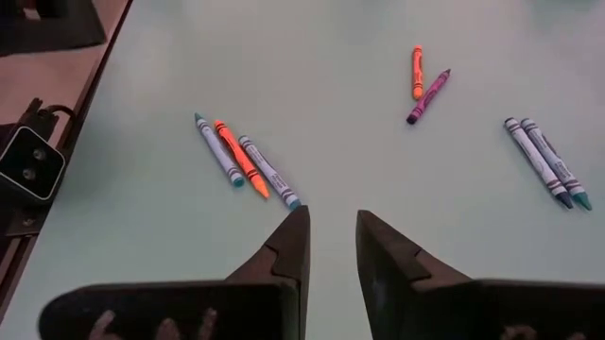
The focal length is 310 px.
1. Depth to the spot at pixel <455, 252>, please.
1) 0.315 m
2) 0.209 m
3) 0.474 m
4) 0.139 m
2
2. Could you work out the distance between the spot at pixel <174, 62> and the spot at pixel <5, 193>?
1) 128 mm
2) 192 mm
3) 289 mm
2
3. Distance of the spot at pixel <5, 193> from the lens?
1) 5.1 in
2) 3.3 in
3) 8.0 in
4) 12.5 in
3
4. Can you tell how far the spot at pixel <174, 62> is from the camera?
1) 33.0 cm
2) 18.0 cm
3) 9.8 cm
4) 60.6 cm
1
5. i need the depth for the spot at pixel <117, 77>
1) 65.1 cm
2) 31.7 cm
2
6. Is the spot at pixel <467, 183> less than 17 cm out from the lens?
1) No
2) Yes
1
